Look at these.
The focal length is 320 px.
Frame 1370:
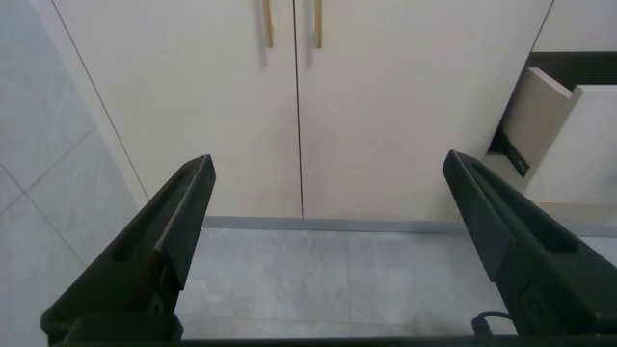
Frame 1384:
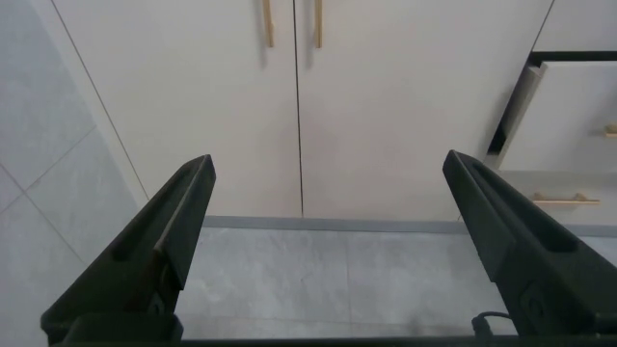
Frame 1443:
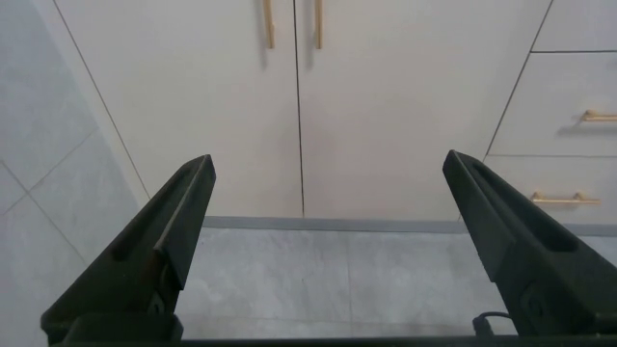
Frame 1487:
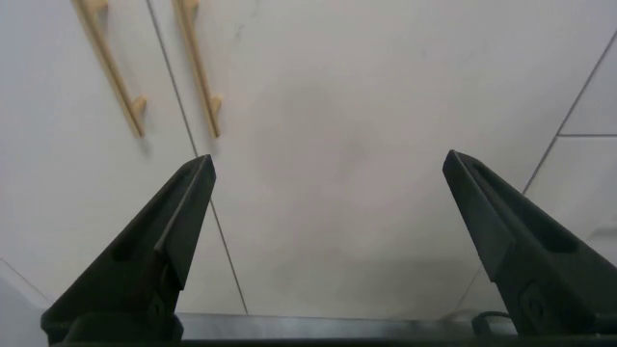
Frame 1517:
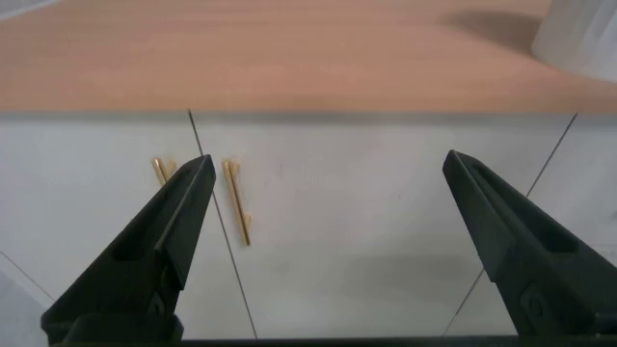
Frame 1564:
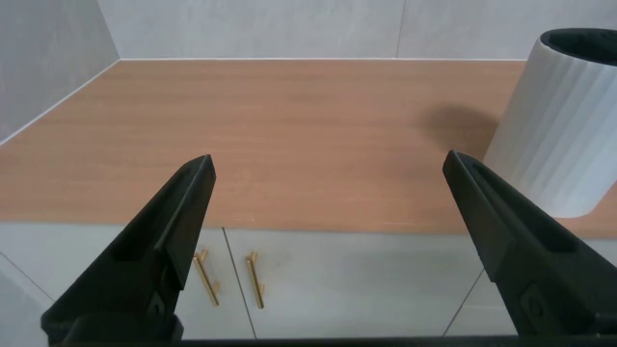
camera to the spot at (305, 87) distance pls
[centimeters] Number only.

72.2

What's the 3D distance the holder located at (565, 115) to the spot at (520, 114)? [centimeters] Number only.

5.3

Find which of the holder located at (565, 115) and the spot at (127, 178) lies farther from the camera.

spot at (127, 178)

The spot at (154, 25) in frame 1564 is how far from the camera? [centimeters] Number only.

82.2

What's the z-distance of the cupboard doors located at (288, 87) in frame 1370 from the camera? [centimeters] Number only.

59.9

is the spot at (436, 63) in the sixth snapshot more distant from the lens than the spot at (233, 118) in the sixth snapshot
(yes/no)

Yes

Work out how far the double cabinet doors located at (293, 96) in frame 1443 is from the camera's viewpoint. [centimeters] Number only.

61.5

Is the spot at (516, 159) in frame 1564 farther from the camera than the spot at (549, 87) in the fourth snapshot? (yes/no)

Yes

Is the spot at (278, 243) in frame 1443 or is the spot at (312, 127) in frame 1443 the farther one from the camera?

spot at (278, 243) in frame 1443

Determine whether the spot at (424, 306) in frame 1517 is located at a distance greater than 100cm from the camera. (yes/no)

No

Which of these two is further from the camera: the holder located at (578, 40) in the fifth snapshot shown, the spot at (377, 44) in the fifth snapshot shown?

spot at (377, 44) in the fifth snapshot shown

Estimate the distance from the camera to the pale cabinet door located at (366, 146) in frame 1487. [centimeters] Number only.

33.5

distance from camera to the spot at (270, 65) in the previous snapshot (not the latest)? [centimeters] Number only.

34.4

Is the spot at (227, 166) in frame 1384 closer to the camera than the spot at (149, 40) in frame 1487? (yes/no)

No

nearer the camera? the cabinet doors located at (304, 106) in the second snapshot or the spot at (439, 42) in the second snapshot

spot at (439, 42) in the second snapshot

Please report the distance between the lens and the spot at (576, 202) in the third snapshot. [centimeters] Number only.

77.8

